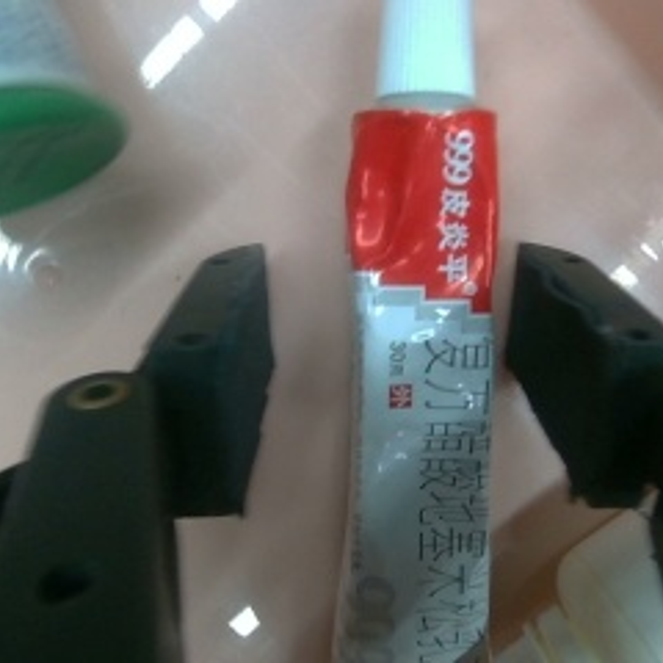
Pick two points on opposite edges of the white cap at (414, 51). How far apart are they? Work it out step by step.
Actual span ≈ 1.3 cm
Edge pixels: (382, 51), (473, 51)
Span in pixels = 473 - 382 = 91 px
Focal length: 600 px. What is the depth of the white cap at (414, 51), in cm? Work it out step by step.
Distance from the camera = focal length × actual span / span in pixels = 600 × 1.3 / 91 = 8.6 cm
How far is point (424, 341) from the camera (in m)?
0.08
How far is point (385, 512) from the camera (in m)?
0.09
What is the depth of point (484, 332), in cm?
8.3
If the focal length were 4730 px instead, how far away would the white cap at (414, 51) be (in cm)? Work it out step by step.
Distance from the camera = focal length × actual span / span in pixels = 4730 × 1.3 / 91 = 67.6 cm
